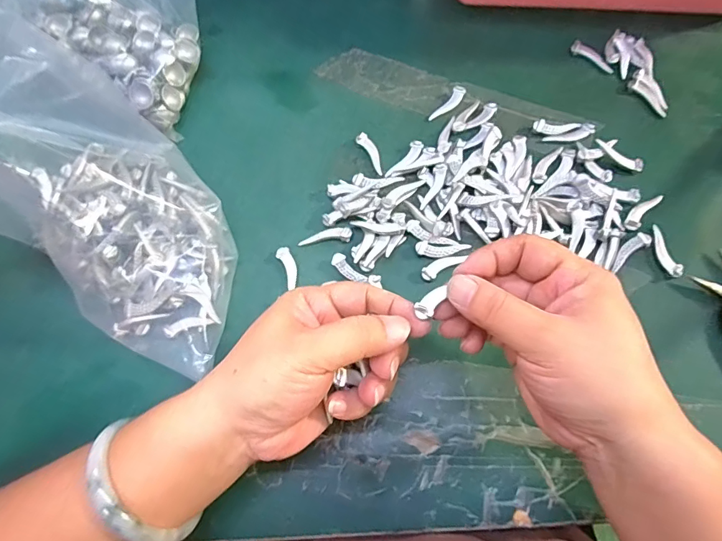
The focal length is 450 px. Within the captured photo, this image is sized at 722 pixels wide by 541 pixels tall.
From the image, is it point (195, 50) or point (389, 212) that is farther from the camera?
point (195, 50)

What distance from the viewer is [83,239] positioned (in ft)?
1.003

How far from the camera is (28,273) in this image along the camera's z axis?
0.325m

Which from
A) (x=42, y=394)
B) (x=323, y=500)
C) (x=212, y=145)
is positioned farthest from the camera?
(x=212, y=145)

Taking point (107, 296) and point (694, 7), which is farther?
point (694, 7)

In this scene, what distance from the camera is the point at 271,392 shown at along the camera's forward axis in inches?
7.96

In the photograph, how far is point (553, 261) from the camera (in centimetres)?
21.9

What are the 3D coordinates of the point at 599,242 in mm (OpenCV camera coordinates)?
(167, -20, 312)

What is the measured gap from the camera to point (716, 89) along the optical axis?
0.356 m

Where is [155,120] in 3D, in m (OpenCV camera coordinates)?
(-0.164, -0.120, 0.356)

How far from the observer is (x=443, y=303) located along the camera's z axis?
233mm

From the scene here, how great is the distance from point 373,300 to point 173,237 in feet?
0.506

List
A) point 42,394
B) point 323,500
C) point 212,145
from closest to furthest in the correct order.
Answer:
point 323,500
point 42,394
point 212,145

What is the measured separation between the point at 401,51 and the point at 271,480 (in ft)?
1.156

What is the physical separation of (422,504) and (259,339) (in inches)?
5.58

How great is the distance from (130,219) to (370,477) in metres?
0.232

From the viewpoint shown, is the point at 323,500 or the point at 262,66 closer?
the point at 323,500

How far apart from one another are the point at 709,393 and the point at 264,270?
299 millimetres

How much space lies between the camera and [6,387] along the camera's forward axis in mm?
298

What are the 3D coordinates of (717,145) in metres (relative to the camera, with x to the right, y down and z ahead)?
(0.270, -0.095, 0.337)

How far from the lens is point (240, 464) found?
0.223 m

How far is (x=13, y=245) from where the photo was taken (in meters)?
0.332
